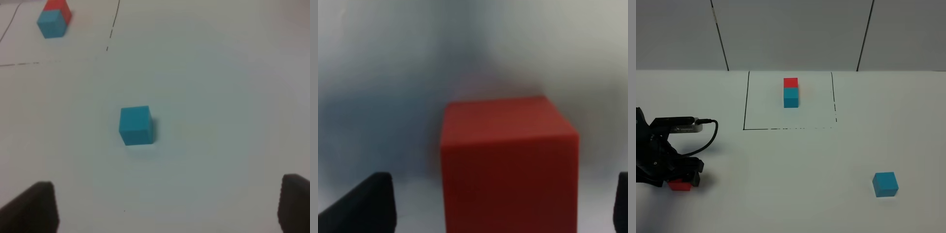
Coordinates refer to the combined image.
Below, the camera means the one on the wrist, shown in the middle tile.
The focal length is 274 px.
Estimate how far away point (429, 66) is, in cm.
11.9
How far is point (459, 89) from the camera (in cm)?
12.2
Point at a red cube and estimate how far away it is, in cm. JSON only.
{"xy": [509, 155], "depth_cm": 8.9}
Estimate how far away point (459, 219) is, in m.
0.09
